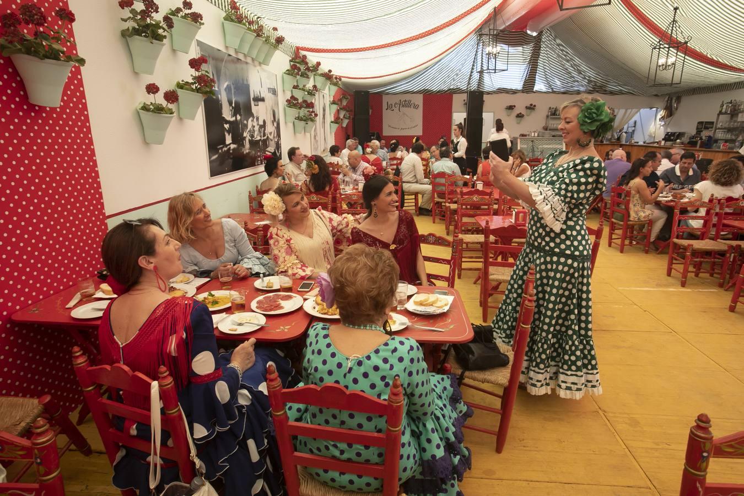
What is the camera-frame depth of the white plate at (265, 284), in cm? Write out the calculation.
Edges: (253, 285), (279, 282)
Real span across the view: about 16.2 cm
Apparent span = sqrt((279 - 253)^2 + (285 - 282)^2) = 26 px
Focal length: about 420 px
Distance = focal length * real span / apparent span = 420 * 16.2 / 26 = 261.7 cm
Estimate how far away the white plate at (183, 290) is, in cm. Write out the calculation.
Edges: (169, 289), (196, 290)
Real span across the view: about 16.7 cm
Apparent span = sqrt((196 - 169)^2 + (290 - 289)^2) = 27 px
Distance = focal length * real span / apparent span = 420 * 16.7 / 27 = 259.8 cm
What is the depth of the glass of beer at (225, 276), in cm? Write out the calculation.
Edges: (225, 263), (225, 289)
Real span across the view: about 16.5 cm
Apparent span = 289 - 263 = 26 px
Distance = focal length * real span / apparent span = 420 * 16.5 / 26 = 266.5 cm
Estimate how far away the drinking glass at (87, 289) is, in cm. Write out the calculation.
Edges: (87, 277), (87, 298)
Real span across the view: about 12.4 cm
Apparent span = 298 - 277 = 21 px
Distance = focal length * real span / apparent span = 420 * 12.4 / 21 = 248.0 cm
